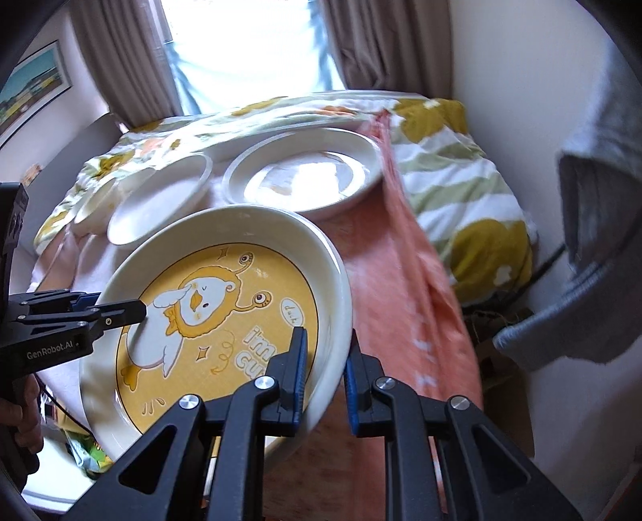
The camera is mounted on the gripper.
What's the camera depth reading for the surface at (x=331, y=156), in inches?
approximately 11.3 in
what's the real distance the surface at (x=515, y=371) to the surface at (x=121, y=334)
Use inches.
approximately 33.8 in
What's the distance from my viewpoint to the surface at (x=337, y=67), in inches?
approximately 39.0 in
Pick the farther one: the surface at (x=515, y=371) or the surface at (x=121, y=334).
the surface at (x=515, y=371)
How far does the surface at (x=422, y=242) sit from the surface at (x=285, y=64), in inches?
approximately 59.0 in
